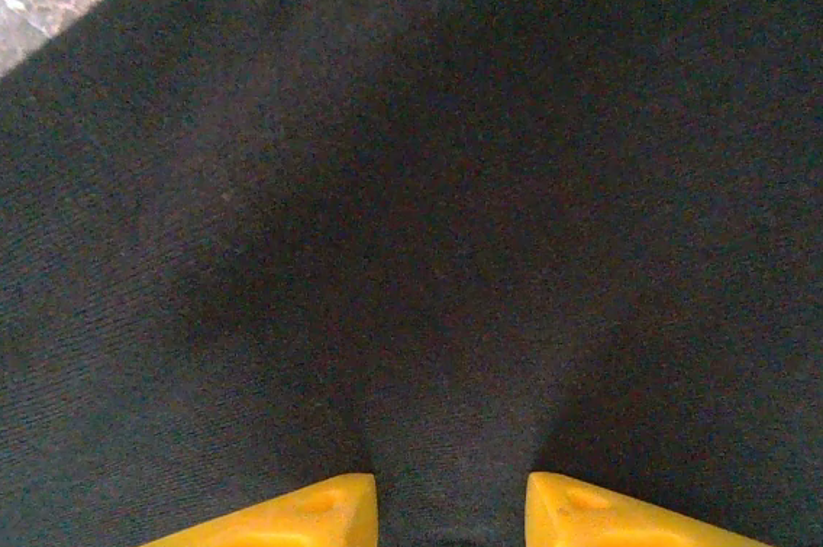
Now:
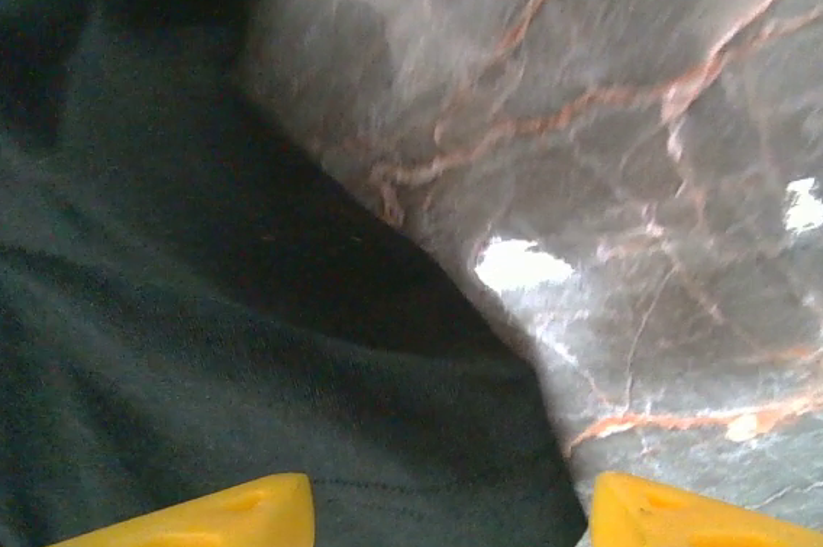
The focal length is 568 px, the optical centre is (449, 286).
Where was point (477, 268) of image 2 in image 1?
out of view
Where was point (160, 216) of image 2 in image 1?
out of view
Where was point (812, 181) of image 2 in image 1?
out of view
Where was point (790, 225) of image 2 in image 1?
out of view
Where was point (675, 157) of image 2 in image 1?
out of view
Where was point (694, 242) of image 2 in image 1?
out of view
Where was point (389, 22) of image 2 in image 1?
out of view
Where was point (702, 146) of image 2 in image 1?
out of view
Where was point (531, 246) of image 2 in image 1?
out of view
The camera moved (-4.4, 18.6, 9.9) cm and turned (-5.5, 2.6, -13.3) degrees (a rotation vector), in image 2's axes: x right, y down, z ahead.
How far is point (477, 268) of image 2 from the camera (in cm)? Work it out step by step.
Same point in image 1: out of view, so can't triangulate
Depth ≈ 10.4 cm
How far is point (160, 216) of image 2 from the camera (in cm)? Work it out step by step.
Same point in image 1: out of view, so can't triangulate
Depth ≈ 10.4 cm
